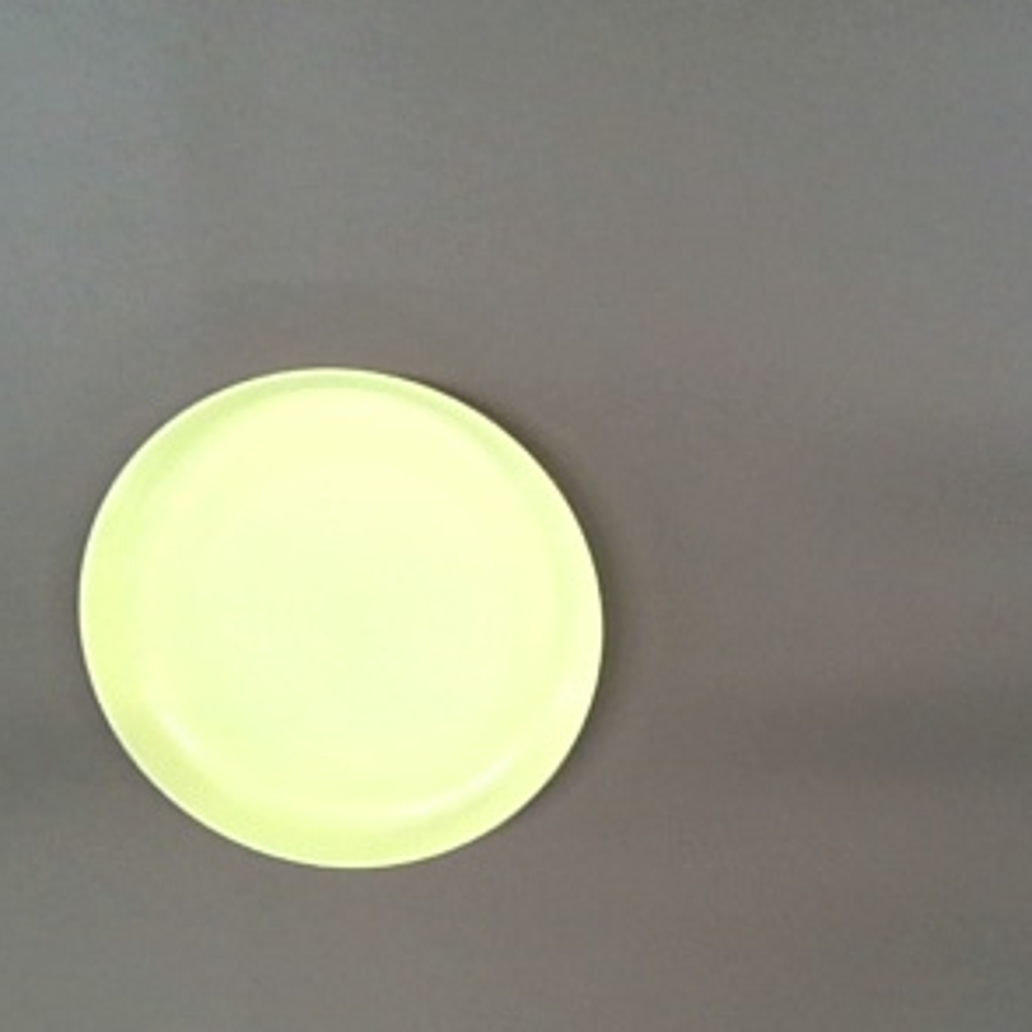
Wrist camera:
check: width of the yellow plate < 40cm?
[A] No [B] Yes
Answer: B
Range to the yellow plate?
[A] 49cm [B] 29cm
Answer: A
